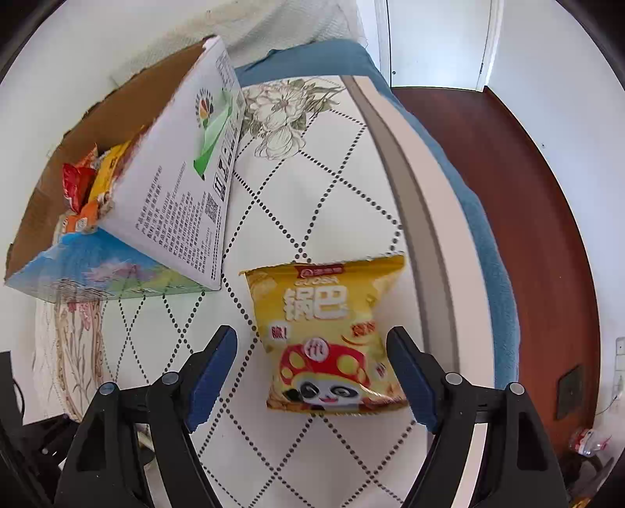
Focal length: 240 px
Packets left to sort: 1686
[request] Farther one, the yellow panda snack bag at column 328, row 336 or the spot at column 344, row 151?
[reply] The spot at column 344, row 151
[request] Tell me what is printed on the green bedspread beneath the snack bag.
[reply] The fabric beneath the snack bag is not green but mostly white, and it is printed with a dotted diamond lattice and a flower.
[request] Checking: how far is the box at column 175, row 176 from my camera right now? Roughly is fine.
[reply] 11 centimetres
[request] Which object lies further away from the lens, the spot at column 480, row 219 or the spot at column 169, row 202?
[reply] The spot at column 480, row 219
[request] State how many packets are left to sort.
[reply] There are 1686 packets left to sort.
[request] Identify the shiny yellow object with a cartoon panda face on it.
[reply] It is a packaged snack bag with Chinese writing on it.
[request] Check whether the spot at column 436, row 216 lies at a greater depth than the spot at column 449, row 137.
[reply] No
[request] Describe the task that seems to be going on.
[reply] The gripper seems to be picking up or setting down a snack bag, perhaps to move it into or out of the cardboard box.
